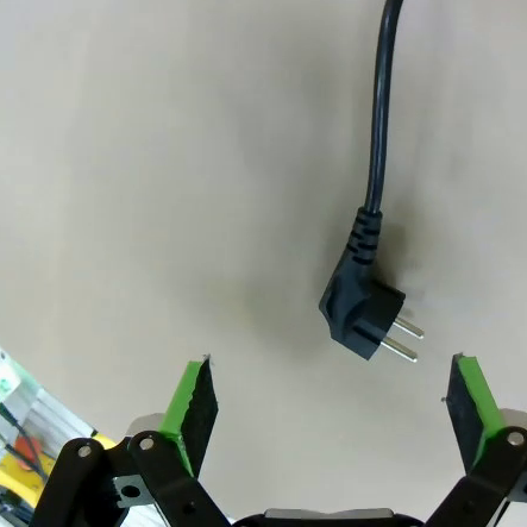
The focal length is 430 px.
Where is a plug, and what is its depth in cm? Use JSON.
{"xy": [361, 307], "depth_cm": 18.8}
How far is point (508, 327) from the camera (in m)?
0.218
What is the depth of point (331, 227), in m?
0.204
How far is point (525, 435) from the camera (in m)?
0.089
